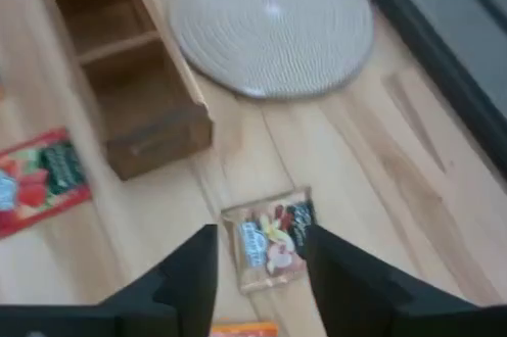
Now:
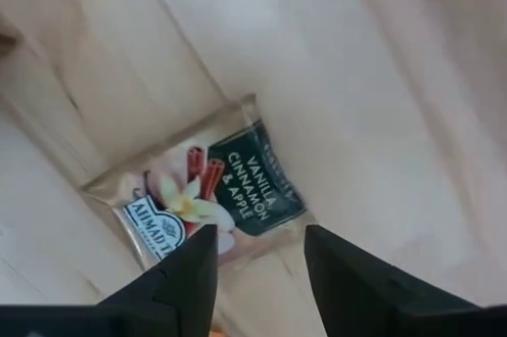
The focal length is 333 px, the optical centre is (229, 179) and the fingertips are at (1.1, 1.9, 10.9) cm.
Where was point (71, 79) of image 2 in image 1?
[227, 166]
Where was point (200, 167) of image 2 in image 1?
[281, 214]
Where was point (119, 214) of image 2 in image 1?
[235, 227]
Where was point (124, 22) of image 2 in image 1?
[257, 148]
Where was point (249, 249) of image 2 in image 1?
[301, 267]
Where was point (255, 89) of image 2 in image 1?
[311, 185]
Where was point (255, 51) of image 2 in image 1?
[311, 170]
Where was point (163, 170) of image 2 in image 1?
[262, 211]
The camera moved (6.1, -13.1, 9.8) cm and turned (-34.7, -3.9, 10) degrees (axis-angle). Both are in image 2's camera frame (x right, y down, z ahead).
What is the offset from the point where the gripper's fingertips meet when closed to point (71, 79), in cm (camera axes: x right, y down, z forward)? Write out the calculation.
Same point in image 1: (227, 166)
Lens distortion: small
Corrected for the turn = (227, 166) rotated by (34.7, 3.9, -10) degrees = (229, -72)
Parallax in x = 229 - 71 = 158 px
Pixels from centre = 229 - 229 = 0 px
Depth = (focal length * move right - pixels from centre * move ahead) / parallax = (333 * 6.1 - 0 * 9.8) / 158 = (2031.3 - 0) / 158 = 2031.3 / 158 = 12.9 cm
Right of the camera = (x - centre x) * depth / focal length = (71 - 229) * 12.9 / 333 = -6.1 cm
Down from the camera = (y - centre y) * depth / focal length = (79 - 179) * 12.9 / 333 = -3.9 cm
From the fingertips = (right, down, depth) - fingertips = (-6.1, -3.9, 12.9) - (1.1, 1.9, 10.9) = (-7.2, -5.8, 2.0) cm
Between the fingers? no
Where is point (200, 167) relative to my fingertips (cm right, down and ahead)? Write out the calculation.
Same point in image 1: (281, 214)
Lens distortion: small
Corrected for the turn = (281, 214) rotated by (34.7, 3.9, -10) degrees = (301, -18)
Parallax in y = -18 - 167 = -185 px
Pixels from centre = -18 - 179 = -197 px
Depth = (focal length * move down - pixels from centre * move ahead) / parallax = (333 * (-13.1) - (-197) * 9.8) / (-185) = (-4362.3 - (-1930.6)) / (-185) = -2431.7 / (-185) = 13.1 cm
Right of the camera = (x - centre x) * depth / focal length = (200 - 229) * 13.1 / 333 = -1.1 cm
Down from the camera = (y - centre y) * depth / focal length = (167 - 179) * 13.1 / 333 = -0.5 cm
From the fingertips = (right, down, depth) - fingertips = (-1.1, -0.5, 13.1) - (1.1, 1.9, 10.9) = (-2.2, -2.4, 2.2) cm
Between the fingers? no
